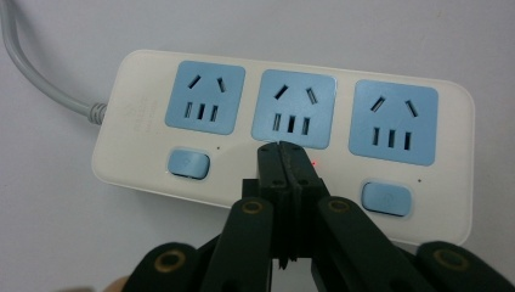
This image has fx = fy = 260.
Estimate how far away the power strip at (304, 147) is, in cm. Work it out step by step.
Real size ≈ 16.4 cm
Edges: (103, 123), (472, 167)
Size in the image = √((472 - 103)² + (167 - 123)²) = 372 px
Distance from the camera = focal length · real size / size in the image = 260 · 16.4 / 372 = 11.5 cm
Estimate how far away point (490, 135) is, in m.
0.134
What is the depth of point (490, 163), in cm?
13.1
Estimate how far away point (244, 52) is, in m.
0.161
